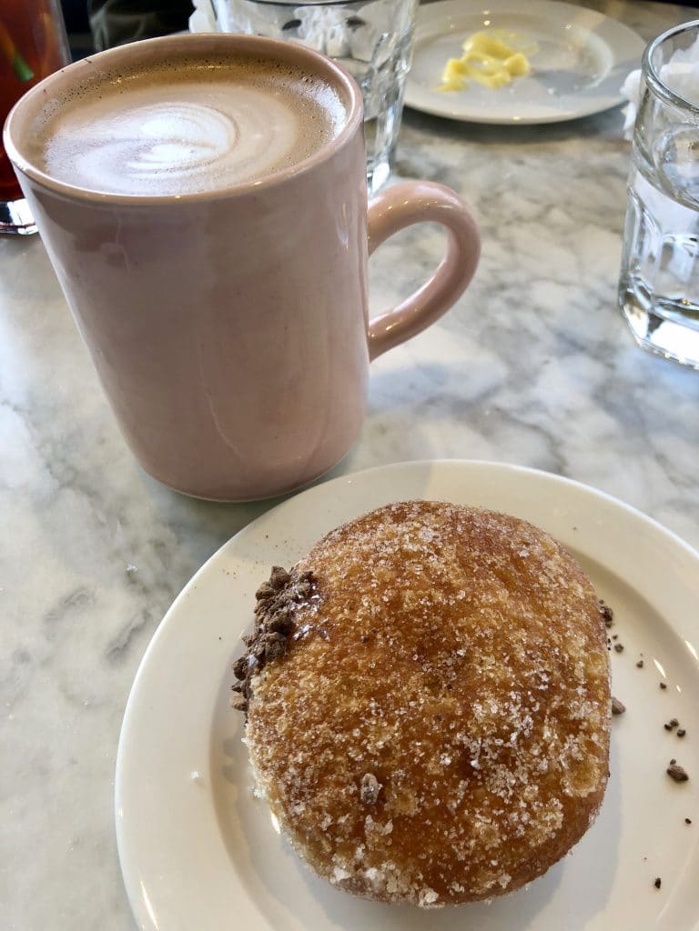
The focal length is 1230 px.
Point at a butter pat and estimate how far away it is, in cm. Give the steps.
Location: (488, 62)
Edges: (441, 76), (535, 45)
Apparent size = √((535 − 441)² + (76 − 45)²) = 99 px
Real size ≈ 4.1 cm
Distance from the camera = focal length × real size / apparent size = 1230 × 4.1 / 99 = 50.9 cm
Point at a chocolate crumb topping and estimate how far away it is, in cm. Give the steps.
Location: (270, 627)
Edges: (235, 707), (293, 570)
Apparent size = √((293 − 235)² + (707 − 570)²) = 149 px
Real size ≈ 3.5 cm
Distance from the camera = focal length × real size / apparent size = 1230 × 3.5 / 149 = 28.9 cm
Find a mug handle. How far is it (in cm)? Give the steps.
Location: (448, 270)
Edges: (406, 339), (434, 183)
Apparent size = √((434 − 406)² + (339 − 183)²) = 158 px
Real size ≈ 4.4 cm
Distance from the camera = focal length × real size / apparent size = 1230 × 4.4 / 158 = 34.3 cm
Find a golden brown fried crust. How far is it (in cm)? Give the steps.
Location: (437, 707)
Edges: (398, 900), (473, 509)
Apparent size = √((473 − 398)² + (900 − 509)²) = 398 px
Real size ≈ 8.6 cm
Distance from the camera = focal length × real size / apparent size = 1230 × 8.6 / 398 = 26.6 cm
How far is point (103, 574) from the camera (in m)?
0.338
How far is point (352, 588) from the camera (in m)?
0.283
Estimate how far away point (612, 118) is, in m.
0.504
